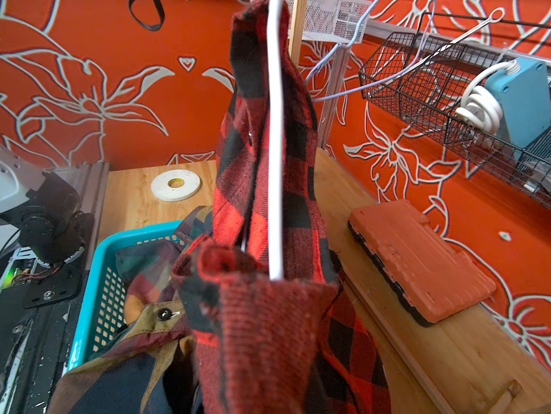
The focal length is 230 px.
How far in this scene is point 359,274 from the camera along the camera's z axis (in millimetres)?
504

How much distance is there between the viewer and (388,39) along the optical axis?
577mm

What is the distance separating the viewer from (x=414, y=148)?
0.589 m

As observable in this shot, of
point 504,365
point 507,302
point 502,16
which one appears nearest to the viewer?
point 502,16

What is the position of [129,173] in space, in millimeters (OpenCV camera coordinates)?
(-410, -89, 672)

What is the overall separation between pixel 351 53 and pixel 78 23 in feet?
2.328

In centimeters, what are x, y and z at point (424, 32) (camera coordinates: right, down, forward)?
(32.8, -35.5, 48.3)

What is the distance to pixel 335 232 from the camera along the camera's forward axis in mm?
590

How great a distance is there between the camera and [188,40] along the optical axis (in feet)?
1.946

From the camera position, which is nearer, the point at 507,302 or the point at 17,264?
the point at 17,264

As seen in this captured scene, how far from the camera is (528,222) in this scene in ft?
1.342

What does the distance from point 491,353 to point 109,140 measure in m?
0.993

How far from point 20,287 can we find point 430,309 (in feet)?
2.312

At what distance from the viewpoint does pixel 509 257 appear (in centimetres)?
44.2

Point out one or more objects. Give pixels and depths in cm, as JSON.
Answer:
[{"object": "orange case", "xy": [419, 258], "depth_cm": 47.7}]

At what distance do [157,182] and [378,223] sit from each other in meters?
0.585

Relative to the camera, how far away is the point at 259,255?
86mm

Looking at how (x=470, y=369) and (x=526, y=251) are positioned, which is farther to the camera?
(x=526, y=251)
